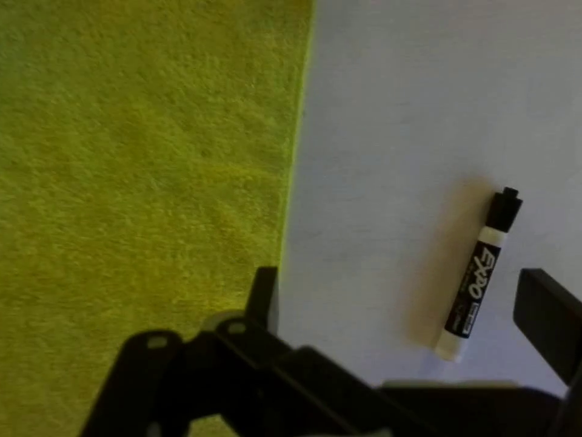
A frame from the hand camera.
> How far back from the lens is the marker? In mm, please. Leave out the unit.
288
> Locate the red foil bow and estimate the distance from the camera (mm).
Red foil bow not found
